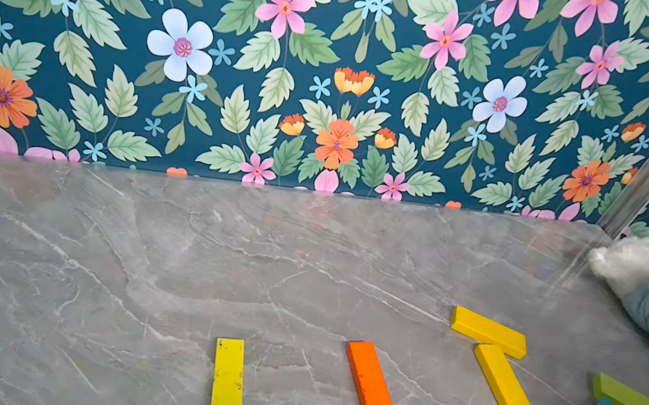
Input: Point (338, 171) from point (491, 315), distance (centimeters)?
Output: They're about 31.4 cm apart.
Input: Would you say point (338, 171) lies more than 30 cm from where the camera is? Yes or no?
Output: Yes
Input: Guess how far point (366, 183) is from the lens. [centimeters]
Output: Roughly 72.4 cm from the viewpoint.
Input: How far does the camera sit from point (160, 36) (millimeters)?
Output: 544 mm, roughly.
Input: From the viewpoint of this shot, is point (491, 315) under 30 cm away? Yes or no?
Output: No
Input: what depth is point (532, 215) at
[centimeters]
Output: 81.2 cm from the camera.
